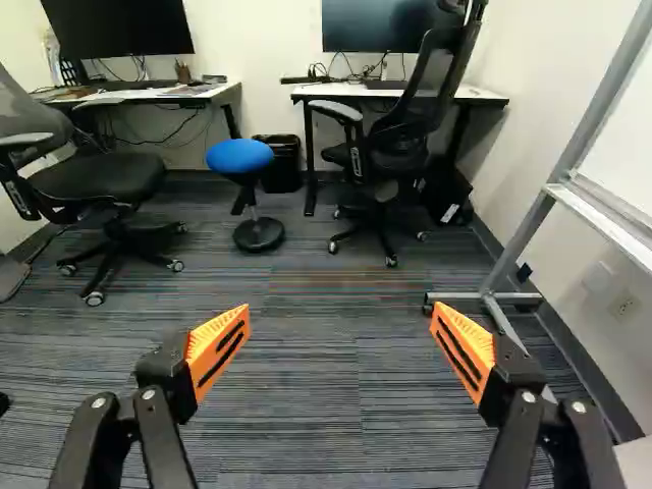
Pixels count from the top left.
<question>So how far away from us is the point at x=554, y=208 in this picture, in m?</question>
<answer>1.056 meters.</answer>
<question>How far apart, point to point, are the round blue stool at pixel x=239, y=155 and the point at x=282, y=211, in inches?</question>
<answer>29.3 inches.</answer>
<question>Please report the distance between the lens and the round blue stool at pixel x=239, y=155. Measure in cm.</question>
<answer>110.3 centimeters.</answer>
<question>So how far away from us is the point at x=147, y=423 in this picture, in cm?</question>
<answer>9.1 centimeters.</answer>
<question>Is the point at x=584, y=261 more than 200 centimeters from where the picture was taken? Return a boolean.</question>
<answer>False</answer>
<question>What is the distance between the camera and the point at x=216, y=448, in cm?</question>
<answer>76.0 centimeters.</answer>
